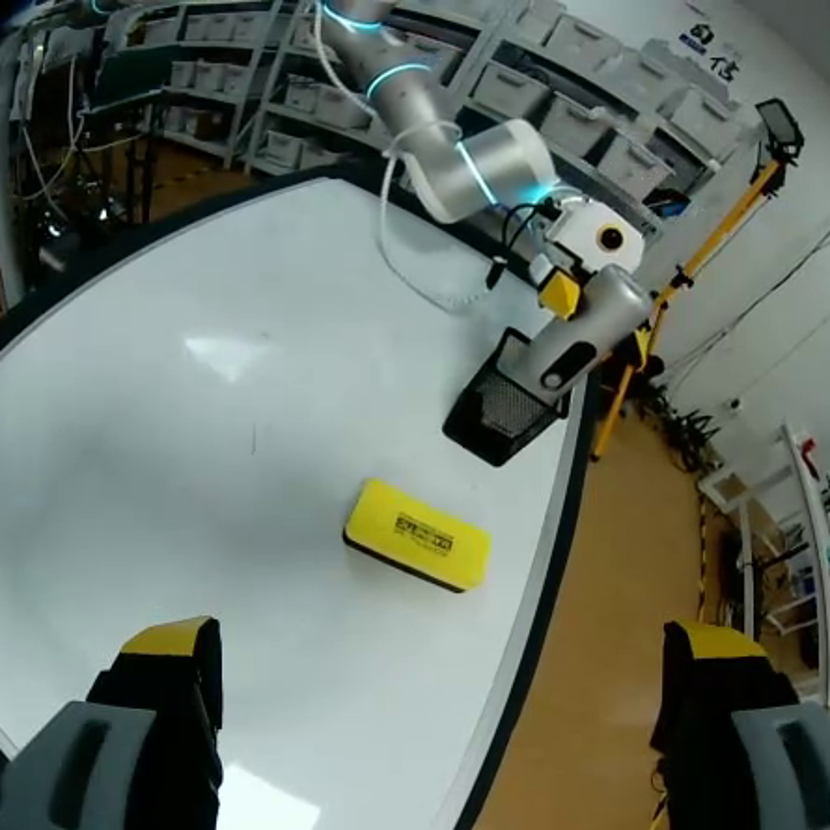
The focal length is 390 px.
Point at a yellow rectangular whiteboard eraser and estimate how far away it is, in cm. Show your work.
Position in the image: (398, 530)
Edge pixels: (355, 508), (484, 571)
Size in pixels = sqrt((484 - 355)^2 + (571 - 508)^2) = 144 px
Physical size ≈ 10.7 cm
Distance from the camera = focal length * physical size / size in pixels = 390 * 10.7 / 144 = 29.0 cm
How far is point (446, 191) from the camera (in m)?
0.421
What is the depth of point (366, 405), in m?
0.359
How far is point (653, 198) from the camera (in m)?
1.340
